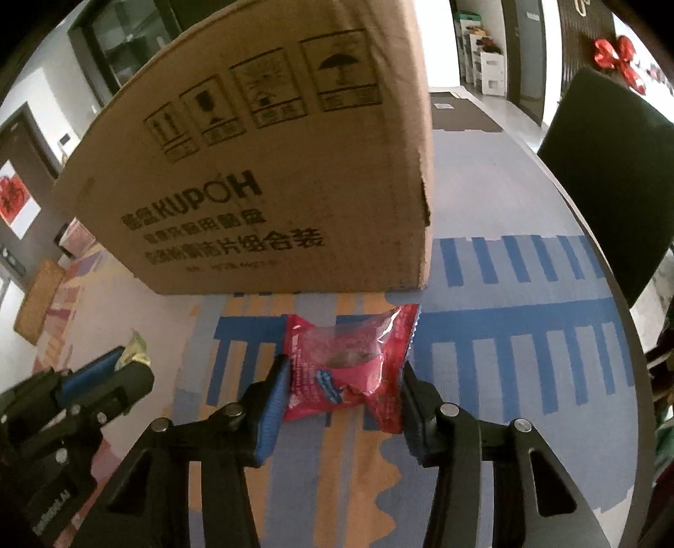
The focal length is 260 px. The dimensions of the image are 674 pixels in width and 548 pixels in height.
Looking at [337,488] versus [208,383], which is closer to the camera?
[337,488]

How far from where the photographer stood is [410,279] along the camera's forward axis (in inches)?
5.31

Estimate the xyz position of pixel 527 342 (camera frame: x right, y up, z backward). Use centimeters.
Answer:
(10.3, -2.9, -11.5)

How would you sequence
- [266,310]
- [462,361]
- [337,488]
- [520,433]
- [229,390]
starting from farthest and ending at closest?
1. [266,310]
2. [229,390]
3. [462,361]
4. [337,488]
5. [520,433]

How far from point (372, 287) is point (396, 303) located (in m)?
0.017

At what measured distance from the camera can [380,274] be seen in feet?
0.438

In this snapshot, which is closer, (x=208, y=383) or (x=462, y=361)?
(x=462, y=361)

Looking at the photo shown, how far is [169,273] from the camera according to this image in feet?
0.532

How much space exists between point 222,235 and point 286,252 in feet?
0.112

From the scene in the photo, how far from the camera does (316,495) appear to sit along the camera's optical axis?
0.100m

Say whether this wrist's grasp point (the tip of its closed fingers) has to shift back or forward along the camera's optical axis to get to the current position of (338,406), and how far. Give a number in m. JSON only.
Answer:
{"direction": "back", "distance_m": 0.027}

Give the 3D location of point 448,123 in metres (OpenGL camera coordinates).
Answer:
(0.140, 0.217, -0.266)

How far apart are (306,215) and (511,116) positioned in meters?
2.901

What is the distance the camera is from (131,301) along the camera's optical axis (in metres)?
0.222

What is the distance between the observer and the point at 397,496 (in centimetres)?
9.2

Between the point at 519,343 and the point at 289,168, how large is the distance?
14.0 centimetres

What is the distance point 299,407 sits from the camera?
4.10 inches

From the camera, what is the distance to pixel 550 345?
0.357ft

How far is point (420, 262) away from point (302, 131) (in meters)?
0.080

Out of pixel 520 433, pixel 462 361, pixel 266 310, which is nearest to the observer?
pixel 520 433

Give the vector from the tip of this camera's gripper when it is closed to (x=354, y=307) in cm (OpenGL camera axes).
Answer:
(0.7, 2.7, -2.4)

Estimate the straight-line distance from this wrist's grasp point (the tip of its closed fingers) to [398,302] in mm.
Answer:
48

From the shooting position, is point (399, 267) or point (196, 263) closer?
point (399, 267)

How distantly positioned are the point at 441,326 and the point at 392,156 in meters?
0.095

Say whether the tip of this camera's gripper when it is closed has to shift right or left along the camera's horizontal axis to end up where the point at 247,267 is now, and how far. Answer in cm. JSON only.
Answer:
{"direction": "left", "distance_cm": 5.5}

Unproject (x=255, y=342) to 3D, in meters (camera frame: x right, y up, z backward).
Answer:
(-0.054, -0.033, -0.157)

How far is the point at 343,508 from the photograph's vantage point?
9.3 centimetres
